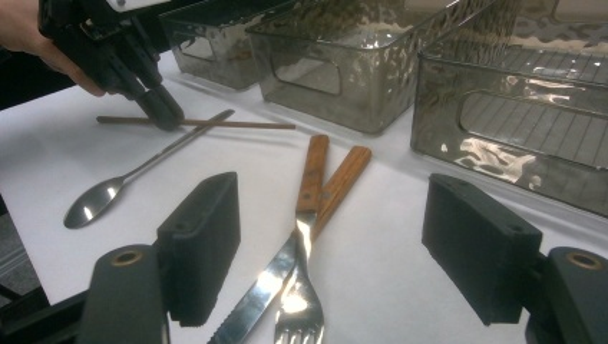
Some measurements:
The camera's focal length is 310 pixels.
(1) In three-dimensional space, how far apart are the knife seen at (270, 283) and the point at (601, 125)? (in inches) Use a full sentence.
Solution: The knife seen at (270, 283) and the point at (601, 125) sit about 7 in from each other.
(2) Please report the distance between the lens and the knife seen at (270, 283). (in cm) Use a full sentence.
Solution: Seen from the camera, the knife seen at (270, 283) lies at a depth of 17 cm.
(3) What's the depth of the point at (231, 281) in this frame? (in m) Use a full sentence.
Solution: Seen from the camera, the point at (231, 281) lies at a depth of 0.18 m.
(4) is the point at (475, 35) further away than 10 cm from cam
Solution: Yep
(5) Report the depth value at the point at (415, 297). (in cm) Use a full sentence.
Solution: The point at (415, 297) is at a depth of 16 cm.
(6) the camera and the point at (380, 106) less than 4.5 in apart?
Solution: Nope
